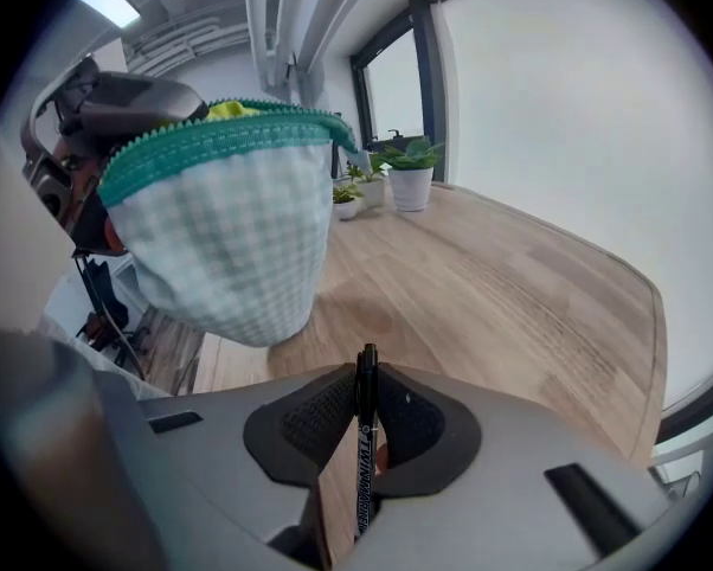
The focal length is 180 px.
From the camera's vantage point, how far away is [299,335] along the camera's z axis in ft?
0.61

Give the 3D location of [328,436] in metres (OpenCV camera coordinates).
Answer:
(-0.015, 0.077, 0.076)

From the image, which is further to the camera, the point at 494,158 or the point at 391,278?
the point at 494,158

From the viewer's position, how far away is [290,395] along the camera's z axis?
6.7cm

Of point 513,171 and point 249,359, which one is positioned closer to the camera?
point 249,359

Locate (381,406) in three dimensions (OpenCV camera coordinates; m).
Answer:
(0.015, 0.073, 0.096)

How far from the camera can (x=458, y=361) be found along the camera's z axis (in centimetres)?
13.5

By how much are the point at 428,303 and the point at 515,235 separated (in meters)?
0.26

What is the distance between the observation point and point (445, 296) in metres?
0.19

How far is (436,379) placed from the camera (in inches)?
3.21

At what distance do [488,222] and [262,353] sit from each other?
1.473 ft

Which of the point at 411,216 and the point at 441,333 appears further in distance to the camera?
the point at 411,216

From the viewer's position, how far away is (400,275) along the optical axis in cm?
23.2

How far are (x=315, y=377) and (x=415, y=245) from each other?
0.25m

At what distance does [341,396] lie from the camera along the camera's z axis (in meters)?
0.09

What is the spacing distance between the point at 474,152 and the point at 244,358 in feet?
3.79

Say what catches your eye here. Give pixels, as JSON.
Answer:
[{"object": "black pen", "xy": [365, 474]}, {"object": "pencil pouch", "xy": [227, 237]}]

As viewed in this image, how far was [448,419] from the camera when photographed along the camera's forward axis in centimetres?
4.9
